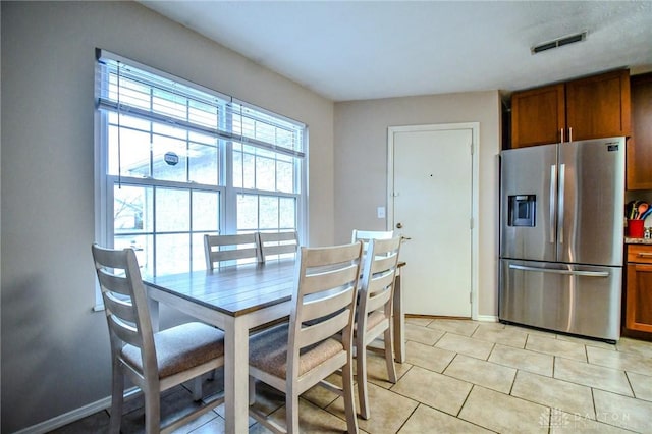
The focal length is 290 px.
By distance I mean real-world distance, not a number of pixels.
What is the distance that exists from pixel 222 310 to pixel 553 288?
2.95 m

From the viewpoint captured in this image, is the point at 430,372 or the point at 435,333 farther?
the point at 435,333

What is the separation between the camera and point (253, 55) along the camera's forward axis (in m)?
2.38

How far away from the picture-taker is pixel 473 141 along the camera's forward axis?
301cm

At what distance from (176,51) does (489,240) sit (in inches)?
125

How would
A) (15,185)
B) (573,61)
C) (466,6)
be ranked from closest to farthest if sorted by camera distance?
(15,185) → (466,6) → (573,61)

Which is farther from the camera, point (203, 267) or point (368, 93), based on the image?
point (368, 93)

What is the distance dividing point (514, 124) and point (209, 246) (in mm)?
3111

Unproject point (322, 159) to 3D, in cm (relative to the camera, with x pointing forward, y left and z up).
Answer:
(326, 4, 64)

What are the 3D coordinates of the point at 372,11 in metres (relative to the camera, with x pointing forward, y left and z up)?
(1.84, -0.29, 1.30)

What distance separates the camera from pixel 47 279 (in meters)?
1.47

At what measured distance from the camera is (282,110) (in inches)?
108

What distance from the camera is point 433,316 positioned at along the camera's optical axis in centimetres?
311

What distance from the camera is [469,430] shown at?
146 centimetres

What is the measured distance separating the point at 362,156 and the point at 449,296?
1791mm

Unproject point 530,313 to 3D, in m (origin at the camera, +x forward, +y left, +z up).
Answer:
(2.78, -1.95, -0.92)

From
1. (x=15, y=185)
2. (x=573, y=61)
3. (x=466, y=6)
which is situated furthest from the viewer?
(x=573, y=61)

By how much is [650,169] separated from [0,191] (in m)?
4.58

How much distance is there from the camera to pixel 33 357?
1.43 metres

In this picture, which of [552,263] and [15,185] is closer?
[15,185]

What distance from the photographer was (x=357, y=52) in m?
2.33

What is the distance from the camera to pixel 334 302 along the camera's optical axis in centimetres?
128

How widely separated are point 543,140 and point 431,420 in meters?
2.70
